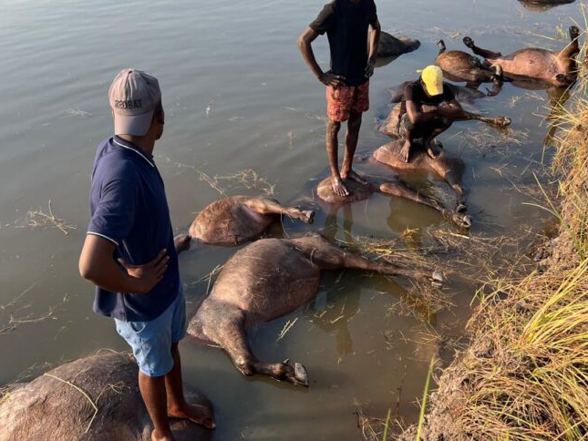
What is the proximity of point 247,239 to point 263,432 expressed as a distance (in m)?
2.15

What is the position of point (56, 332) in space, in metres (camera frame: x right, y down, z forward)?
(-1.96, 0.93, 3.95)

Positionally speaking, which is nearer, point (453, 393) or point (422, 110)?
point (453, 393)

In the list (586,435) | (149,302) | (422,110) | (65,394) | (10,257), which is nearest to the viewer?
(586,435)

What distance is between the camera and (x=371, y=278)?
4169mm

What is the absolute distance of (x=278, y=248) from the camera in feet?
13.3

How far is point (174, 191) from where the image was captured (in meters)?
5.75

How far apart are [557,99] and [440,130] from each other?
3.34 meters

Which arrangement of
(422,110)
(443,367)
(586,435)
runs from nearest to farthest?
(586,435), (443,367), (422,110)

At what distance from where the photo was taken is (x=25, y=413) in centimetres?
266

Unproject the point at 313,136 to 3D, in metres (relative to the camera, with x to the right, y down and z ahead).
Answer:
(0.29, -1.25, 6.79)

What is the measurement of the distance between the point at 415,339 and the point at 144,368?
2.01m

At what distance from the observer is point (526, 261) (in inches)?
162

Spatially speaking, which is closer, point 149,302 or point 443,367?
point 149,302

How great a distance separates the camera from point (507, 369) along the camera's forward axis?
208 cm

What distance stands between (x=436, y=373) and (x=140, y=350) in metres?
2.00

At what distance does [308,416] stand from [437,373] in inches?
37.5

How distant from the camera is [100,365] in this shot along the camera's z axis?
2.94 metres

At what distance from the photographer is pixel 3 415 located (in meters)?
2.71

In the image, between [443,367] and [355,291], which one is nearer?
[443,367]

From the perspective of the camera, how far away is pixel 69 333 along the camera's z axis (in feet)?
12.9

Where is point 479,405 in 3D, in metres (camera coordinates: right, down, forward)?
(0.85, 0.85, 2.06)

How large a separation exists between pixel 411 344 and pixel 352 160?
2.76 m
